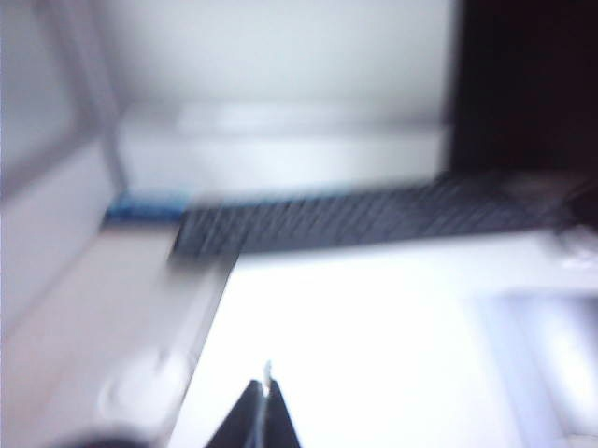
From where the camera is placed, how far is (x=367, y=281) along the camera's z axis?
44.7 centimetres

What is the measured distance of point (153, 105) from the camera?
2.171ft

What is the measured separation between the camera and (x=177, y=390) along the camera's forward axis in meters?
0.382

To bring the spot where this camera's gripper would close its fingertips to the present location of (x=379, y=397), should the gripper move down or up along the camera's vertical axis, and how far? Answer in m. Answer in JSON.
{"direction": "down", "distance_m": 0.093}

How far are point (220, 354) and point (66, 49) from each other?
0.481 m

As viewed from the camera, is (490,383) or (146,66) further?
(146,66)

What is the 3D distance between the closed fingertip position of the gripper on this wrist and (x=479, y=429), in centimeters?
26.3

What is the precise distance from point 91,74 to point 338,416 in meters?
0.575

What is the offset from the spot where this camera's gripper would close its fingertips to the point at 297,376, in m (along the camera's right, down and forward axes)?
(0.002, 0.085, 0.249)

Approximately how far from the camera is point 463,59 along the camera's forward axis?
15.92 inches

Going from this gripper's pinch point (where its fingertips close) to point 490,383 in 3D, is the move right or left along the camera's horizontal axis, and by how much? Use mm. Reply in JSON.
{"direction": "right", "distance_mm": 151}

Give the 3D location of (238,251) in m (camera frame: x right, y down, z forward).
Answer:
(-0.076, 0.030, 0.472)

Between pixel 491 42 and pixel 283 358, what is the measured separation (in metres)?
0.343

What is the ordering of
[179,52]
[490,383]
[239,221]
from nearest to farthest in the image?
[490,383]
[239,221]
[179,52]

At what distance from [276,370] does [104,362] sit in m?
0.183

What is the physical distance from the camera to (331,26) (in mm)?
583

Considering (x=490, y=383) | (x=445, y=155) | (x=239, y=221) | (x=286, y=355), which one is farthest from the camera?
(x=239, y=221)

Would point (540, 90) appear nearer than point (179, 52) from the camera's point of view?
Yes

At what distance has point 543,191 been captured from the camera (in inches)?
23.01

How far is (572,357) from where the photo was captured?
0.346 m

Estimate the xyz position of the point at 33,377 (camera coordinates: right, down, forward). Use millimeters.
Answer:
(-258, 144, 400)

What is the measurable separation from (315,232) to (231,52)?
306 mm

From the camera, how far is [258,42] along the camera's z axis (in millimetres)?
601

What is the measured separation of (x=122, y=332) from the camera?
45.2cm

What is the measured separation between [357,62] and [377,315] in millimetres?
373

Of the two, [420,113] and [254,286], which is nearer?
[254,286]

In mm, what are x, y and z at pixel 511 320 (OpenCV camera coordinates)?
(185, 86, 385)
